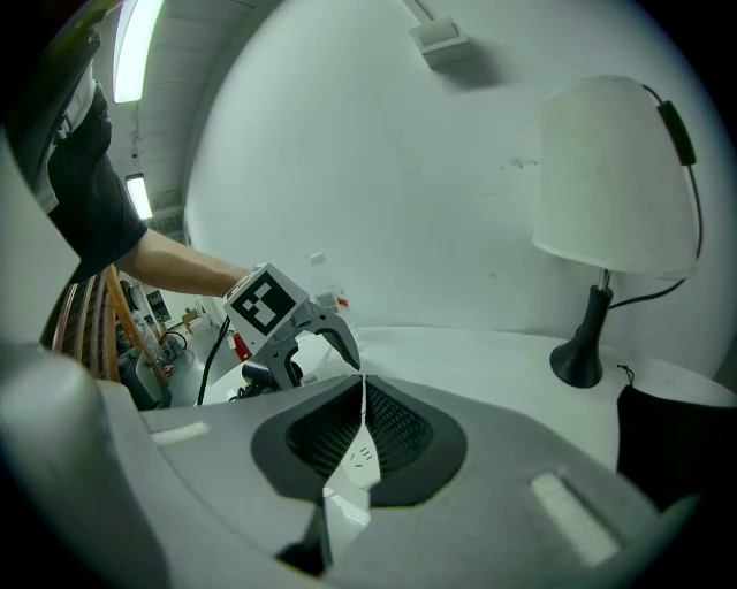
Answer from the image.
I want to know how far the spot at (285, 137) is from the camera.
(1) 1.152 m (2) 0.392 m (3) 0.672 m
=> (2)
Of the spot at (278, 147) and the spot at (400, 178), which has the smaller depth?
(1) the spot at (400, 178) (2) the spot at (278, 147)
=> (1)
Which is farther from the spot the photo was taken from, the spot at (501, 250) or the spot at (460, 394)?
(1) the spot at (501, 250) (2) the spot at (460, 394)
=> (1)
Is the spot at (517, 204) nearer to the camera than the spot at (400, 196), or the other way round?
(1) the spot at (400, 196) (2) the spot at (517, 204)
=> (2)
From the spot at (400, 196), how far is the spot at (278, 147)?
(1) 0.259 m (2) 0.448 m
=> (2)
